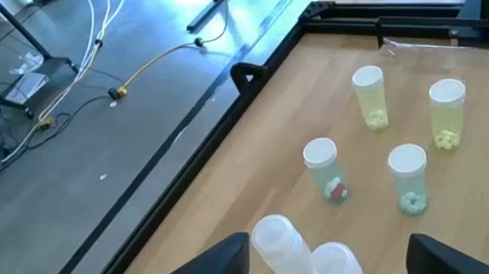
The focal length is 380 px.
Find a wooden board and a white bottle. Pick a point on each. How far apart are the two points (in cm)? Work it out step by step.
Wooden board: pixel (255, 182), depth ≈ 58.7 cm
White bottle: pixel (281, 246), depth ≈ 26.7 cm
Gap across the image ≈ 7.2 cm
Depth gap = 58.7 − 26.7 = 32.0 cm
Distance = √(gap across the image² + depth gap²) = √(7.2² + 32.0²) = 32.8 cm
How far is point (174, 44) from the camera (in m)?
2.869
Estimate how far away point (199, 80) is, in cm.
245.8
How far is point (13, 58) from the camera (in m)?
3.490
